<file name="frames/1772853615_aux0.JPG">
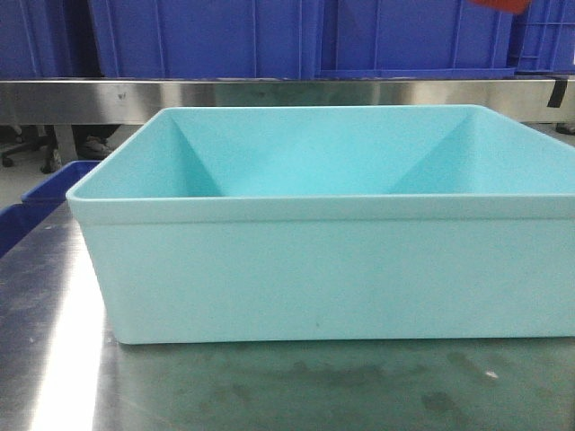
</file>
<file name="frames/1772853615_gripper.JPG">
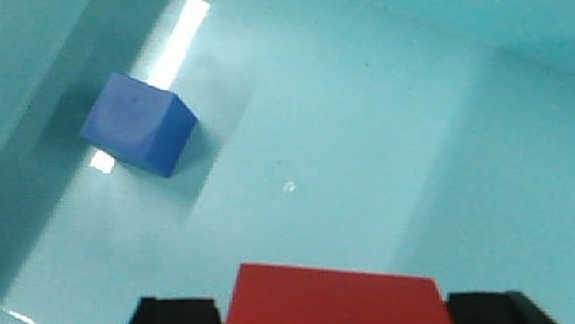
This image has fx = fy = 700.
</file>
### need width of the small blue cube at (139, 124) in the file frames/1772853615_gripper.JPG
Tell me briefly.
The small blue cube at (139, 124) in the file frames/1772853615_gripper.JPG is roughly 47 mm across.

